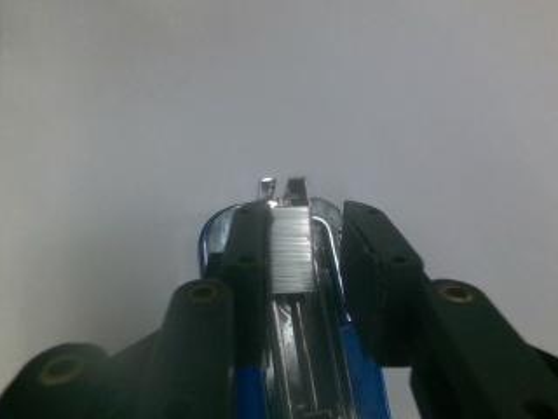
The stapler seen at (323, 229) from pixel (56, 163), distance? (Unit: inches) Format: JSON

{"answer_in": 4.7}

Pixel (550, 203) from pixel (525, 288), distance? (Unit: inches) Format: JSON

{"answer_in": 1.7}

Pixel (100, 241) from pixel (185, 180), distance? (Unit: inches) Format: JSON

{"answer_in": 1.6}

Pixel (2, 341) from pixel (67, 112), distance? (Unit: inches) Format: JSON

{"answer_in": 3.8}

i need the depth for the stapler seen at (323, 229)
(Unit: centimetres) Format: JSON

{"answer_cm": 10.5}

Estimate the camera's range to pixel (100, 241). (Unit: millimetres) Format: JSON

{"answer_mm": 144}

